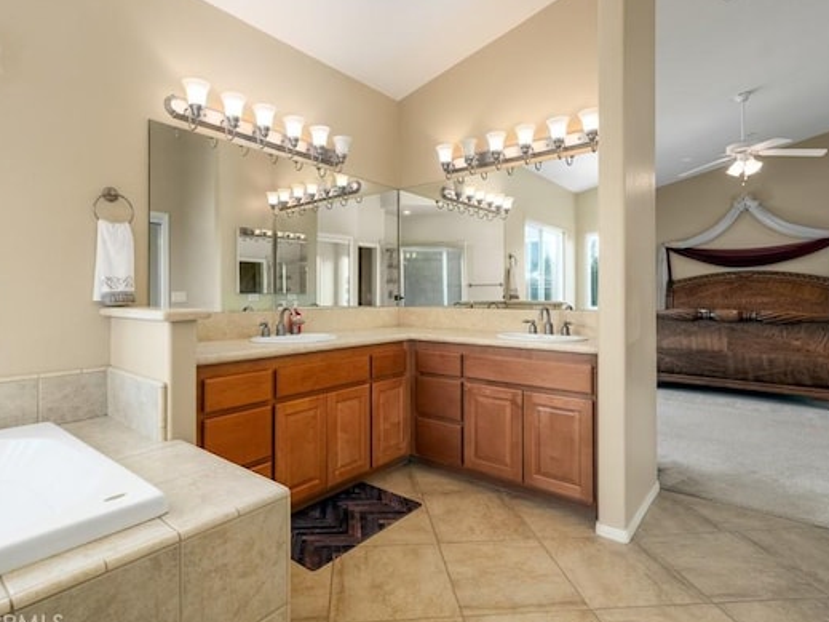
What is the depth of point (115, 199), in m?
2.016
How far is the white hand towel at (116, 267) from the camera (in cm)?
197.7
